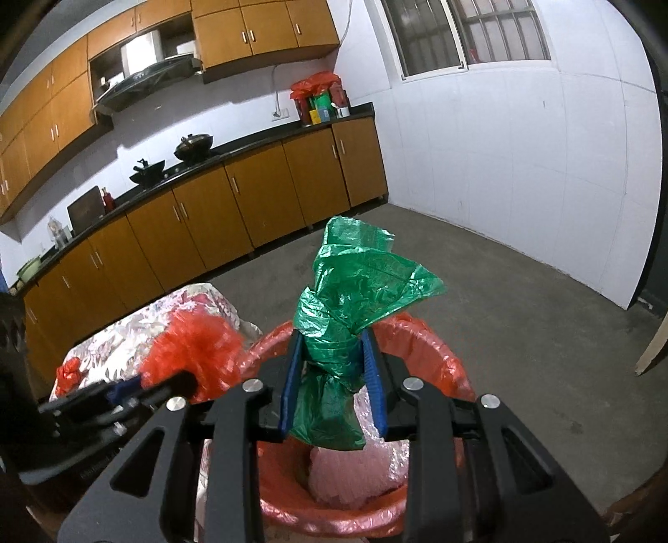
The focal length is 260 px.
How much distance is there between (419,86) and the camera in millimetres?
1210

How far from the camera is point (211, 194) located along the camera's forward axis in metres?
1.495

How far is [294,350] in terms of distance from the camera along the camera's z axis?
10.2cm

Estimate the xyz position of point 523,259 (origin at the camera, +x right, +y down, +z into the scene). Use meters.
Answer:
(0.983, -0.061, 1.068)

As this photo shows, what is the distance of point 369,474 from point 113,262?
1930 millimetres

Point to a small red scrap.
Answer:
[69,371]

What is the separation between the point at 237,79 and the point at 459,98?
5.828 feet

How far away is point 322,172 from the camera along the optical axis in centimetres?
177.0

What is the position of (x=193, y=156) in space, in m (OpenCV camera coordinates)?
(-1.006, -0.823, 1.514)

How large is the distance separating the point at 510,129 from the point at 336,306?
131.2 cm

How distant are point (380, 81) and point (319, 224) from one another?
121.7 cm

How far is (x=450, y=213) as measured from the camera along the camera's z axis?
152.9cm

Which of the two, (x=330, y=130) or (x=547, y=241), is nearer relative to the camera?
(x=547, y=241)

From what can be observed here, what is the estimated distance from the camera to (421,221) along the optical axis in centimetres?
168.1

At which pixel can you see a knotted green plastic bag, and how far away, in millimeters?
[346,301], 123 millimeters

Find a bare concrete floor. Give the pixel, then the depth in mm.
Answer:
[521,301], 861 mm

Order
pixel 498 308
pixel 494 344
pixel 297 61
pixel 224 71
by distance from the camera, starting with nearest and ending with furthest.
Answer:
pixel 494 344 < pixel 498 308 < pixel 224 71 < pixel 297 61

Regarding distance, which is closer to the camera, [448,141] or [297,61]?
[448,141]

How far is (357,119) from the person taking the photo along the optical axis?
5.565 feet

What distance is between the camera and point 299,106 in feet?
6.244
